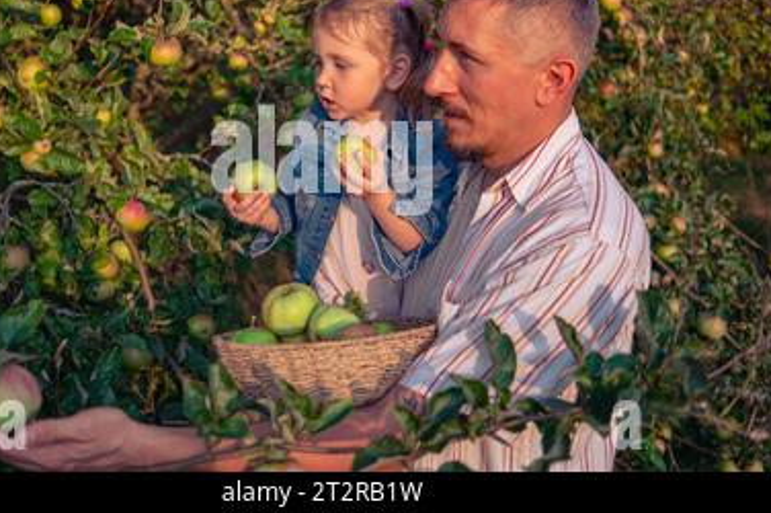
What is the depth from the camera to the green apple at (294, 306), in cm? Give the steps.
Opposite edges: (261, 304), (319, 304)
Physical size parallel to the image plane: about 10.0 cm
Size in pixels = 319 - 261 = 58 px
Focal length: about 1120 px
Depth = focal length * physical size / size in pixels = 1120 * 10.0 / 58 = 193.1 cm
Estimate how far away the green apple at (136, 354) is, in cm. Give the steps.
Opposite edges: (135, 334), (135, 371)
Physical size parallel to the image plane: about 6.7 cm
Size in pixels = 371 - 334 = 37 px
Depth = focal length * physical size / size in pixels = 1120 * 6.7 / 37 = 202.8 cm
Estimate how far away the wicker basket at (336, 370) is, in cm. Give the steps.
Opposite edges: (214, 348), (434, 337)
Physical size parallel to the image plane: about 33.6 cm
Size in pixels = sqrt((434 - 214)^2 + (348 - 337)^2) = 220 px
Depth = focal length * physical size / size in pixels = 1120 * 33.6 / 220 = 171.1 cm
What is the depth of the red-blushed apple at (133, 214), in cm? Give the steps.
Opposite edges: (122, 204), (145, 228)
Physical size parallel to the image plane: about 6.7 cm
Size in pixels = sqrt((145 - 122)^2 + (228 - 204)^2) = 33 px
Depth = focal length * physical size / size in pixels = 1120 * 6.7 / 33 = 227.4 cm
